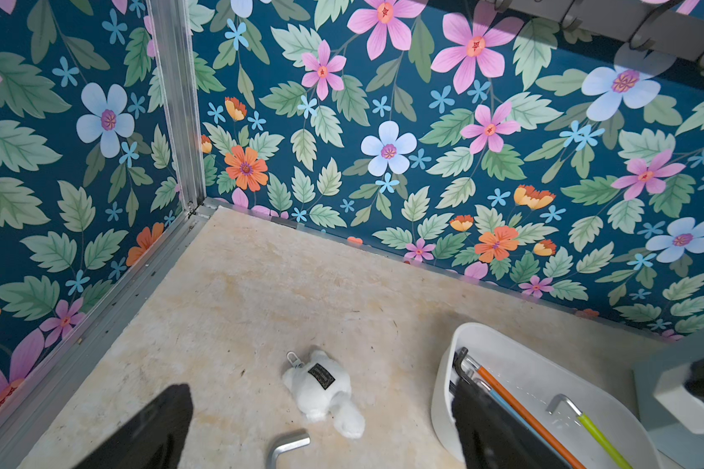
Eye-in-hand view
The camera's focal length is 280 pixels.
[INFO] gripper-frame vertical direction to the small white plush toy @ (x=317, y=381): Down.
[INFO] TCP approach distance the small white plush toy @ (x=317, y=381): 159 mm.
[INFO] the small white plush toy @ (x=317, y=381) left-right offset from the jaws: Left 14 mm.
